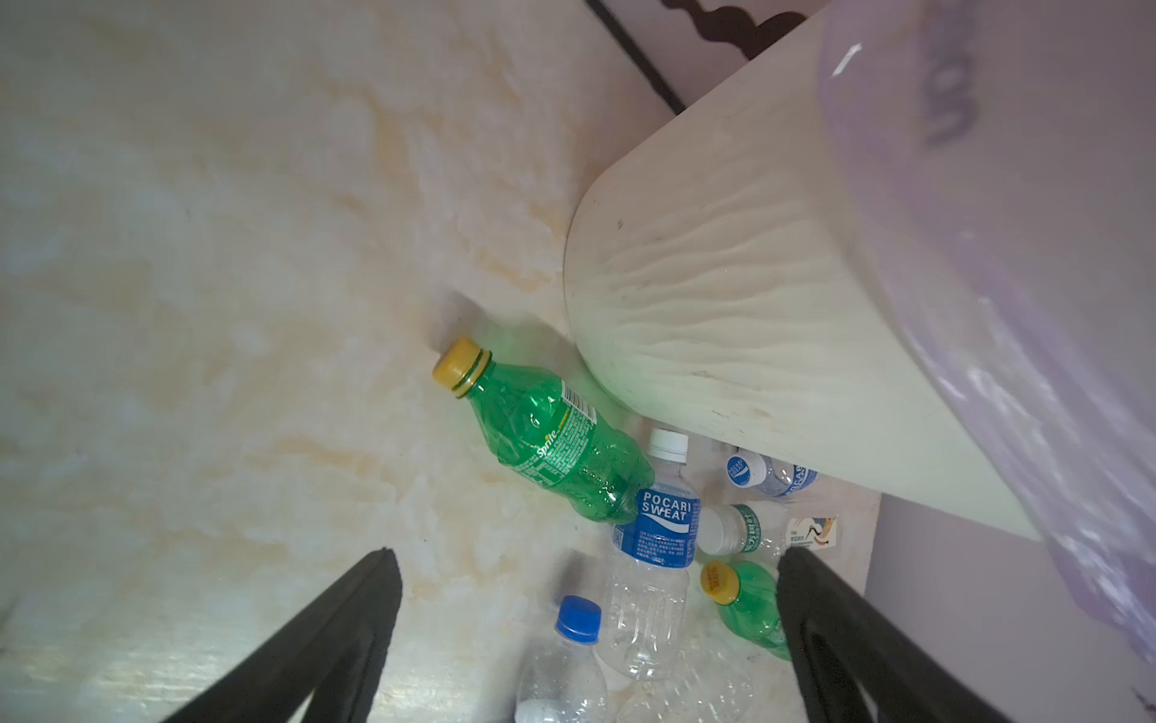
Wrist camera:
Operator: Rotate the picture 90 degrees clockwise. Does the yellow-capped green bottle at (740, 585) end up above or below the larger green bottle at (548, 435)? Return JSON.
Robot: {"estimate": "below"}
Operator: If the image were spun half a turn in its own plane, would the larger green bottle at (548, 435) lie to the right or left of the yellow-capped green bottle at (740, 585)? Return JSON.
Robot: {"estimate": "right"}
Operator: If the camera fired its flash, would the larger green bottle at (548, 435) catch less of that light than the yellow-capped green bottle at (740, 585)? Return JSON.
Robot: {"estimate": "no"}
